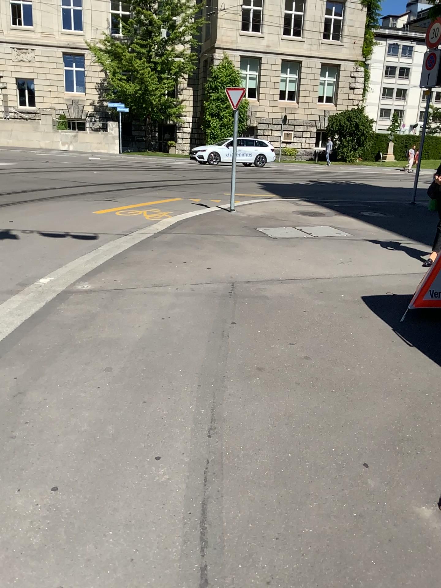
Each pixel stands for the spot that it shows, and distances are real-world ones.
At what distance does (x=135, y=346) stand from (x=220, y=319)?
777 mm

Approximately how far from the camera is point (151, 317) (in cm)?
386

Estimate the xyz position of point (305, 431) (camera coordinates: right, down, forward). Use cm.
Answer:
(42, 70, 245)

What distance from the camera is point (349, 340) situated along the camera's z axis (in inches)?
141

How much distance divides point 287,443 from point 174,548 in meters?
0.81

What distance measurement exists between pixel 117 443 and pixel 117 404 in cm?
35

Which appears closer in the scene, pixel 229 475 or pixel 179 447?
pixel 229 475

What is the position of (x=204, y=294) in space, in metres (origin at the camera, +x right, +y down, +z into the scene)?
(-0.15, 0.02, 4.36)

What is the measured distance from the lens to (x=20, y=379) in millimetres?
2887

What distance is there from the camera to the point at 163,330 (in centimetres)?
360

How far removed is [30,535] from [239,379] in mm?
1459

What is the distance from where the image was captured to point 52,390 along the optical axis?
2760mm

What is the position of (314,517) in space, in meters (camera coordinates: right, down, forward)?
(0.37, 0.88, 1.92)

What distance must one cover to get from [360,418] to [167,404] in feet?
3.40

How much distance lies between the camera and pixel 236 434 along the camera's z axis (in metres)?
2.42

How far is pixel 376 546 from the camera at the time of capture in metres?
1.79

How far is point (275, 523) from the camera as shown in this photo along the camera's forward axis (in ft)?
6.14

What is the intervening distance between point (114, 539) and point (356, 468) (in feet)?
3.57

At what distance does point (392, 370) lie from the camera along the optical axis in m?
3.18
